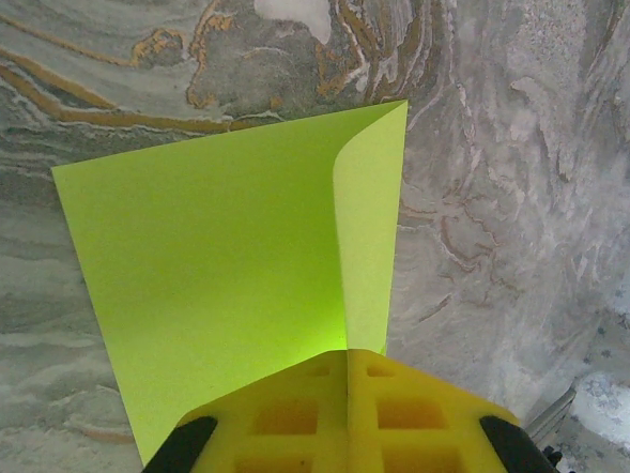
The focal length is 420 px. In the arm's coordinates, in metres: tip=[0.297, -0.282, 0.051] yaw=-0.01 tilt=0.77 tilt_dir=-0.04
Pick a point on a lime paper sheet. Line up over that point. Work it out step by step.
Lime paper sheet: pixel (235, 250)
Where the gripper would land: (263, 307)
Error right in the image: about -0.006 m
Error up in the image: about 0.020 m
Image right, in the arm's axes = (cos(yaw), sin(yaw)) = (cos(-0.01), sin(-0.01)) = (1.000, -0.010)
Image up, in the arm's axes = (-sin(yaw), cos(yaw)) = (0.010, 1.000)
Move = error right * image right + error up * image up = -0.006 * (1.000, -0.010) + 0.020 * (0.010, 1.000) = (-0.006, 0.020) m
Goal = tip + move = (0.297, -0.282) + (-0.006, 0.020) = (0.291, -0.262) m
Length of the move = sqrt((-0.006)^2 + 0.020^2) = 0.021 m
Lined up before the move (within 0.02 m)? 0.021 >= 0.02, so no
